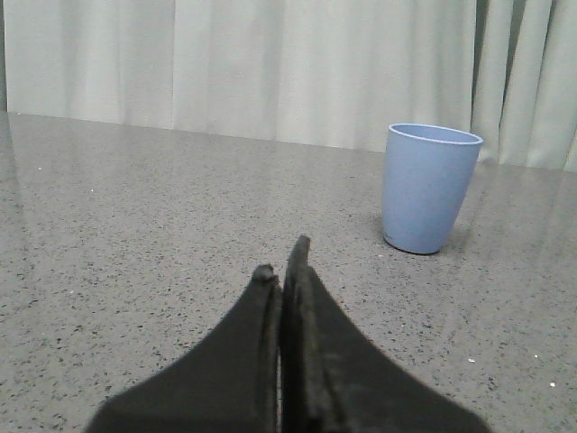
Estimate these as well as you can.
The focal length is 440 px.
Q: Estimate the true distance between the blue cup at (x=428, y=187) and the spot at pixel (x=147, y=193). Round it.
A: Roughly 11 inches.
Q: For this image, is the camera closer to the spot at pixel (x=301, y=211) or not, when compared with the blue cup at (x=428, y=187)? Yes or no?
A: no
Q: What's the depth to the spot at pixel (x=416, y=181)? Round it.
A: Approximately 14 inches.
